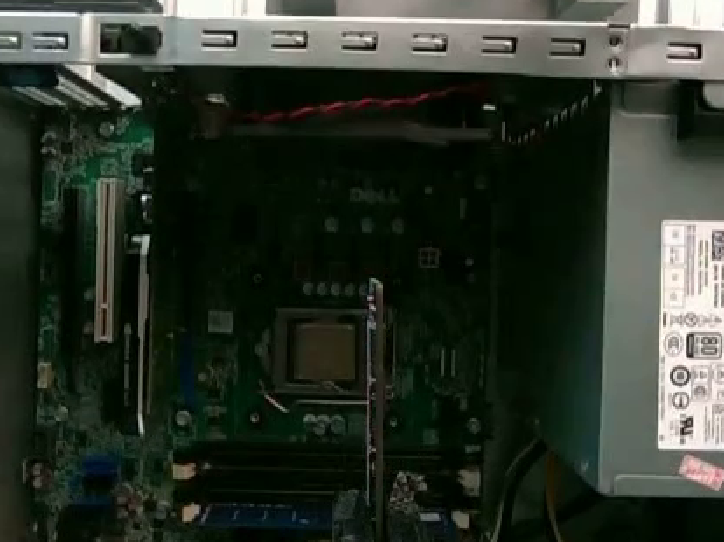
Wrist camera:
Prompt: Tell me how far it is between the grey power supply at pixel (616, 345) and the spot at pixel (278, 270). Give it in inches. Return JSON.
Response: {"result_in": 7.5}

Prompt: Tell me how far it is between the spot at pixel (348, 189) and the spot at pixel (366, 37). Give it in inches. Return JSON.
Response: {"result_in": 6.3}

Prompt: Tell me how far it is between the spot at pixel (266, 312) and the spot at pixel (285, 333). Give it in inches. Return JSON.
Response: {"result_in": 0.6}

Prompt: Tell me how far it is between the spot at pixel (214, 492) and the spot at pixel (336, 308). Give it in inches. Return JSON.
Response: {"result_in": 4.6}

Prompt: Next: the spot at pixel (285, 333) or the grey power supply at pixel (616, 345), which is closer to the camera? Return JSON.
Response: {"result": "grey power supply at pixel (616, 345)"}

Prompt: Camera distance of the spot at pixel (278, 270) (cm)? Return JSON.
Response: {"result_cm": 37.3}

